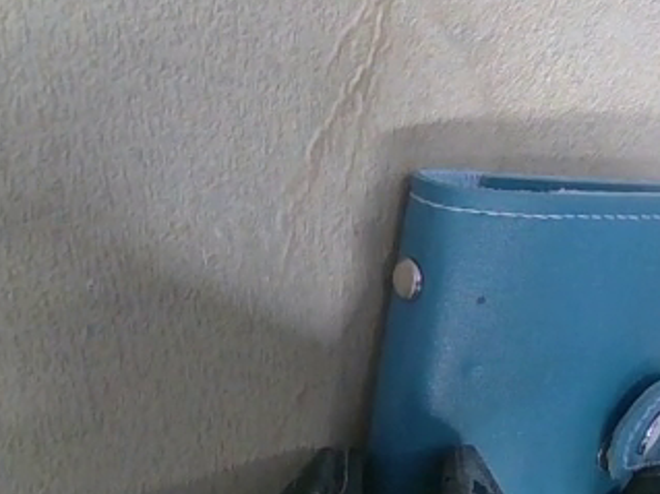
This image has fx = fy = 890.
Input: Work out how far point (385, 259) is from the camera's viewpoint. A rough figure will do.
Output: 143 millimetres
Input: Please give distance of point (489, 114) from point (176, 1). A rough figure will do.
Output: 55 millimetres
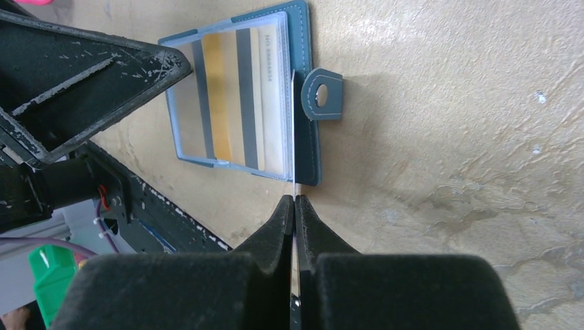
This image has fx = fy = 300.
Input: Work out how far point (310, 91) is from the camera's viewpoint. A rough figure will do.
Output: 140 millimetres
Input: Please give distance of point (502, 241) from point (363, 104). A rough figure will do.
Output: 88 millimetres
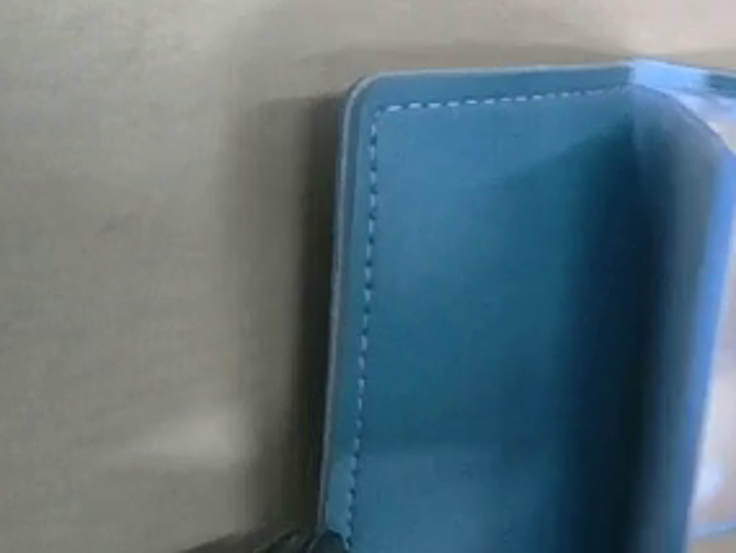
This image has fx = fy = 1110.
Input: Work out how far point (417, 502) is from the camera's viewpoint. A rough figure will do.
Output: 155 millimetres
Input: Please give distance of point (50, 357) from point (603, 435). A rough figure will do.
Output: 81 millimetres
